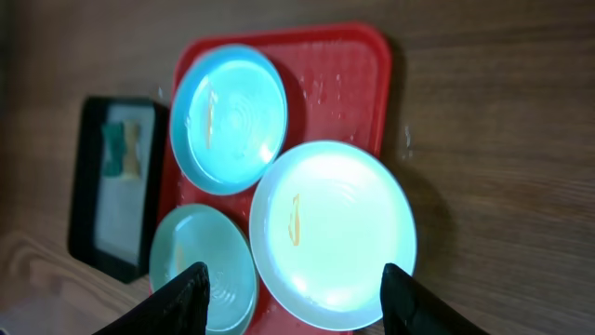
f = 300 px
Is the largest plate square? Round
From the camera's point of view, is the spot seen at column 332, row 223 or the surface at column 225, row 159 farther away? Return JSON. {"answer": "surface at column 225, row 159"}
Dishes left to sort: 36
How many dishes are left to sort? There are 36 dishes left to sort.
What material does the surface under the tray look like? Wood
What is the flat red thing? A red tray
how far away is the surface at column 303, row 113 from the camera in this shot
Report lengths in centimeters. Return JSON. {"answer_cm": 34.3}
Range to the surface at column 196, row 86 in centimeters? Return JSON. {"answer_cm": 41.1}
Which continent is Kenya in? Kenya is in Africa.
